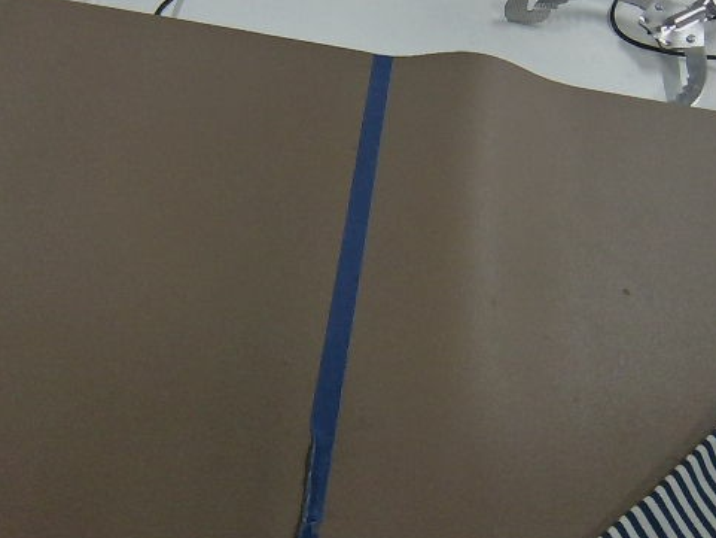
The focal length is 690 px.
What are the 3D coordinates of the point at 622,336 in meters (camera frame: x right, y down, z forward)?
(0.111, 0.028, 0.291)

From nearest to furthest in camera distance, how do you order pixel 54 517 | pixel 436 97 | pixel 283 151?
1. pixel 54 517
2. pixel 283 151
3. pixel 436 97

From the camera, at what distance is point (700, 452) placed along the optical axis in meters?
0.27

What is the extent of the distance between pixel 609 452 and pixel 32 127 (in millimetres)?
283

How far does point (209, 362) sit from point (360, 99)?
5.95 inches

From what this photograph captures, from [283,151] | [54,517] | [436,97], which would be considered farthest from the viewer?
[436,97]

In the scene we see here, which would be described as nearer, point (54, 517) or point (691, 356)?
point (54, 517)

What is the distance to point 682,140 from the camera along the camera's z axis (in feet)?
1.14

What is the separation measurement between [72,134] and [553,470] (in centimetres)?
25.0

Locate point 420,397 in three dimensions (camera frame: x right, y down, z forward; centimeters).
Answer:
(2.4, 5.0, 27.0)

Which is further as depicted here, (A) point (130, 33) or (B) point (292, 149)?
(A) point (130, 33)

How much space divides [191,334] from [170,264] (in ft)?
0.11

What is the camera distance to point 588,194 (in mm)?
325

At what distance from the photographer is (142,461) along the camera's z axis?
0.817 ft

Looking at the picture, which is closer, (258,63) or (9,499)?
(9,499)

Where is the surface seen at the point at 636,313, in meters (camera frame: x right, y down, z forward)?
(0.119, 0.019, 0.297)

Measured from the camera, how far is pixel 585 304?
0.972ft

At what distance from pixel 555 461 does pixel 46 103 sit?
0.27 meters

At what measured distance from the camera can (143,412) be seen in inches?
10.13

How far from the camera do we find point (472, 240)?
12.06 inches

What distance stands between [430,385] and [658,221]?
13.9cm

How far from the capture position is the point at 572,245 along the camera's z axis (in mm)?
310

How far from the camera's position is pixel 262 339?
275 mm
